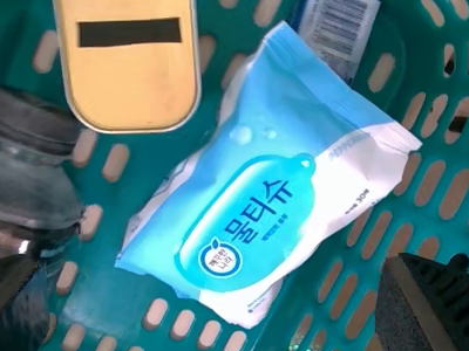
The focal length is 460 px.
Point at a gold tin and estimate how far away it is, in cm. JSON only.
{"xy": [129, 47], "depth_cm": 18.9}
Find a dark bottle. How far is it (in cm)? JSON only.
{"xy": [5, 187], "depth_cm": 19.1}
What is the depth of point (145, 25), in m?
0.19
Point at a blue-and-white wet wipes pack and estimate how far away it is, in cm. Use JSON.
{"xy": [260, 187], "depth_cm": 19.2}
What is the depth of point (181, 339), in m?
0.28
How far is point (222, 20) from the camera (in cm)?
23.3
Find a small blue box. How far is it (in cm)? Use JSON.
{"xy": [334, 23], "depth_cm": 21.7}
